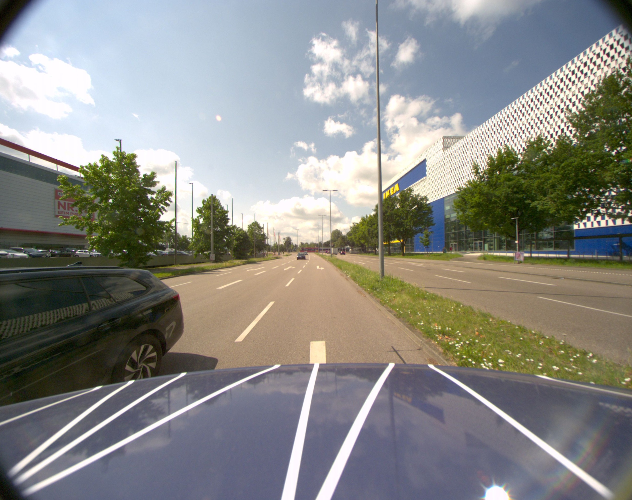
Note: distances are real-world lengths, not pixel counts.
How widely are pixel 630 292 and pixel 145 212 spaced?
30.4 meters

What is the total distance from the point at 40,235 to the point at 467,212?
100 metres

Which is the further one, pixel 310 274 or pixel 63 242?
pixel 63 242

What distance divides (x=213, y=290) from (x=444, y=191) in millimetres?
66812

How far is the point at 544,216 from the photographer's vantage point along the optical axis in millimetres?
24380

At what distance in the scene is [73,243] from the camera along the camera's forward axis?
68210 millimetres

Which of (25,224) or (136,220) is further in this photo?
(25,224)

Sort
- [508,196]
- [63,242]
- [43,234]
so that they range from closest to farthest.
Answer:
[508,196] → [43,234] → [63,242]

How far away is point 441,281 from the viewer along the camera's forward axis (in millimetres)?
11534

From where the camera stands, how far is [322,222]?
6612cm

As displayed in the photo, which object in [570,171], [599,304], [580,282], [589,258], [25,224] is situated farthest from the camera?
[25,224]

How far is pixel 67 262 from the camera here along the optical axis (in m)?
18.5

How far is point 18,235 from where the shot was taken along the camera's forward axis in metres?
55.4

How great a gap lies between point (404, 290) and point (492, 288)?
15.3 ft

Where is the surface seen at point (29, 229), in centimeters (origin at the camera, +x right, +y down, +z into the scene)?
(-7470, -596, 5754)

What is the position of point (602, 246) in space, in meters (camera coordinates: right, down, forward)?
(37.26, -0.71, 29.03)

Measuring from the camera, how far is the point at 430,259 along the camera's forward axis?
1355 inches

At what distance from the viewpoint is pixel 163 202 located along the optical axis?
2018 cm

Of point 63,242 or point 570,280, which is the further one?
point 63,242

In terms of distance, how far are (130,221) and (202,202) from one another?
17.2 m

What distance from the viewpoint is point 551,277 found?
43.9 ft

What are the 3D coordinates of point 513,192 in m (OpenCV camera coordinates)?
(21.50, -6.55, 24.32)

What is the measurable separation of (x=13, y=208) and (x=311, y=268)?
269 feet
